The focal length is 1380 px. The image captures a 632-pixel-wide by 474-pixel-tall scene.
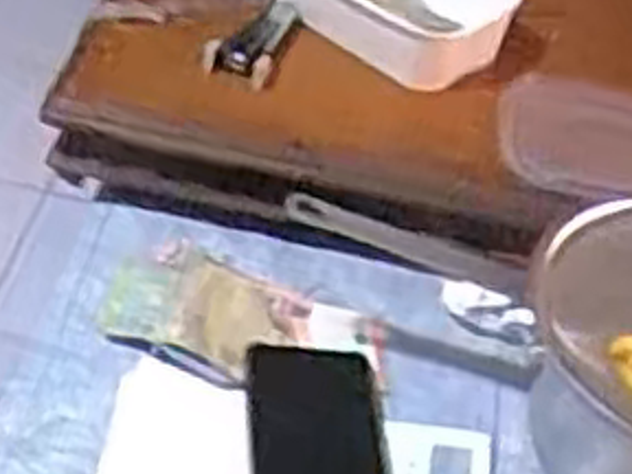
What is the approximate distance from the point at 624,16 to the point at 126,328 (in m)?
0.465

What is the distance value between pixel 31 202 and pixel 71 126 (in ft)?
3.636

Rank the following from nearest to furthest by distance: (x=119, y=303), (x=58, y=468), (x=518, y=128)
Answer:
(x=58, y=468), (x=119, y=303), (x=518, y=128)

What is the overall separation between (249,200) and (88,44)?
17.3cm

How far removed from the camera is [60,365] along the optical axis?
2.651ft

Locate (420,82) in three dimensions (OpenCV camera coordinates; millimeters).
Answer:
(71, -106, 940)

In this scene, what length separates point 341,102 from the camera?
92.3 cm

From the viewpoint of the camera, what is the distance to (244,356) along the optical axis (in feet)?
2.725

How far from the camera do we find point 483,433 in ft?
2.612

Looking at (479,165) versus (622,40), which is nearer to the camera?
(479,165)

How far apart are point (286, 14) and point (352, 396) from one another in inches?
10.82

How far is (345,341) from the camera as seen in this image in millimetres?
841

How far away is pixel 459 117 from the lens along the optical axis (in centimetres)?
90.0

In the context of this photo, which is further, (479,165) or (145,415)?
(479,165)

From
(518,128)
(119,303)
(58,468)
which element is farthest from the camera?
(518,128)

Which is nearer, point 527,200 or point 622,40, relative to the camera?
point 527,200

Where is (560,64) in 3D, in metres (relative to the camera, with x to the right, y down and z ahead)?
(0.178, -0.125, 0.998)

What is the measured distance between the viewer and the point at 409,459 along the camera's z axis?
784 millimetres

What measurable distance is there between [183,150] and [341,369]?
0.170 metres

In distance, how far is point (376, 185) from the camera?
868 millimetres

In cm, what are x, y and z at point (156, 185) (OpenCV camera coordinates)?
(-10.4, -3.4, 89.8)

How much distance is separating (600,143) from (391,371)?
0.221 m

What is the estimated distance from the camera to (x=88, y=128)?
87.4cm
